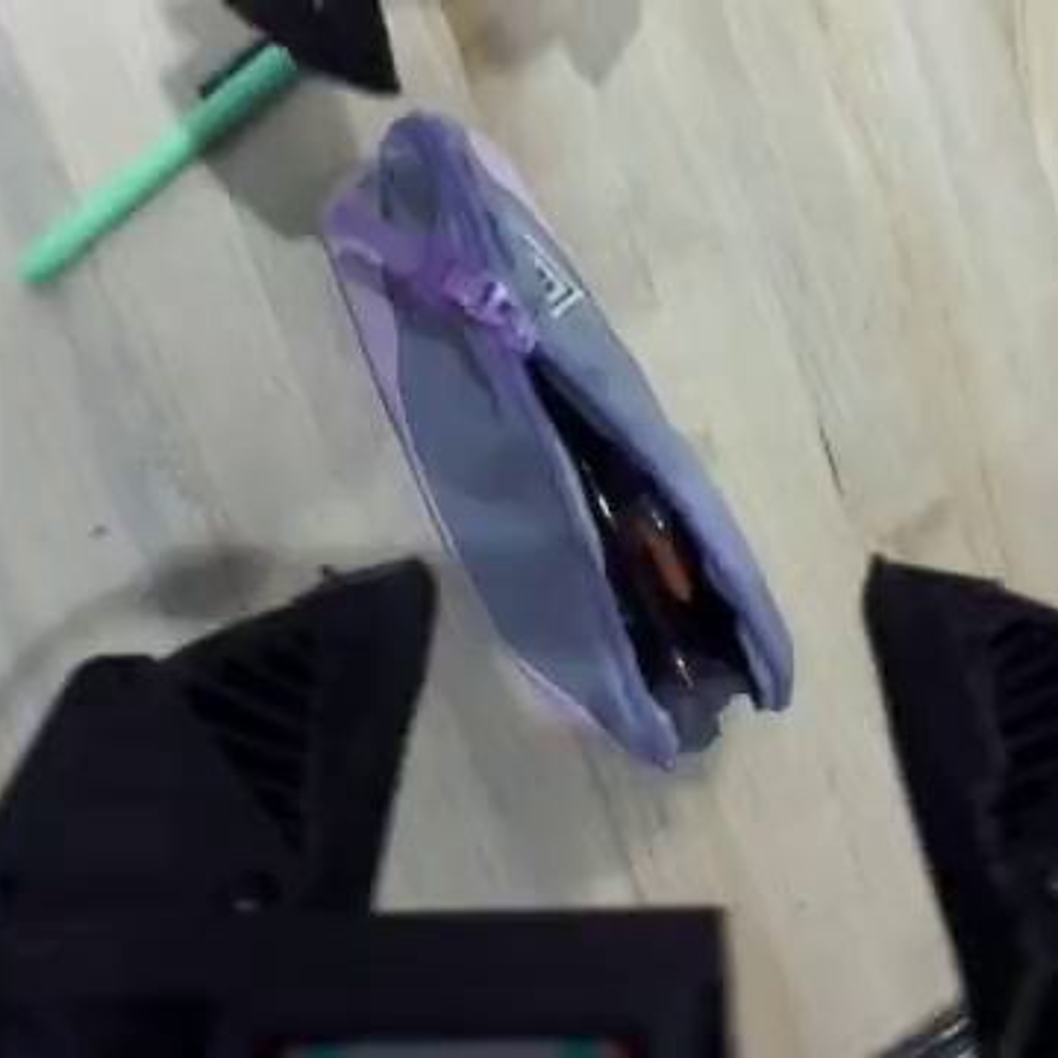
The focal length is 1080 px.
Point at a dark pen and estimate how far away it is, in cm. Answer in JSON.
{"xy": [645, 559], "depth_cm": 37.3}
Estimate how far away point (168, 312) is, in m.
0.359
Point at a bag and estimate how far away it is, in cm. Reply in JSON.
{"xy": [545, 474], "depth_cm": 30.4}
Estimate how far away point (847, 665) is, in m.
0.436
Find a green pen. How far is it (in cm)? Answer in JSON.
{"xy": [163, 171], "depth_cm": 35.4}
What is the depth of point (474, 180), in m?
0.306
